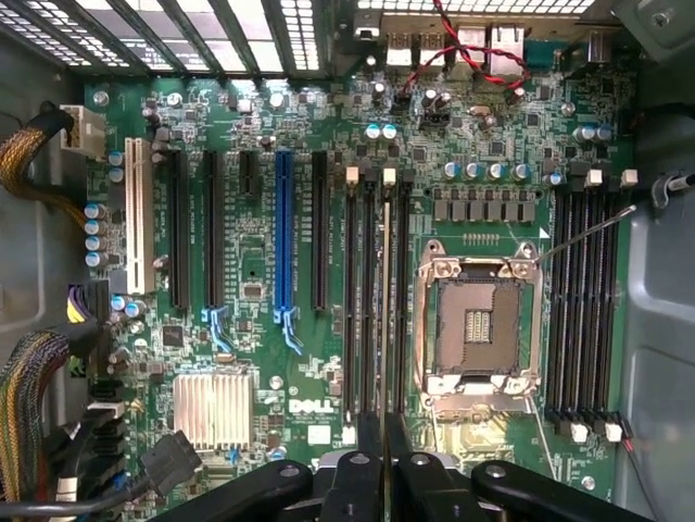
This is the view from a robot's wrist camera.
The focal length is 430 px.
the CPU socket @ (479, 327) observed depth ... 25.7 cm
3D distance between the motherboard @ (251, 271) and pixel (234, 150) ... 7.1 cm
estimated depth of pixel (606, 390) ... 25.8 cm
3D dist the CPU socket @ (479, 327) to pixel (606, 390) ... 8.7 cm
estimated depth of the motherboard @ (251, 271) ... 25.2 cm
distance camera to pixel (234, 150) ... 24.8 cm
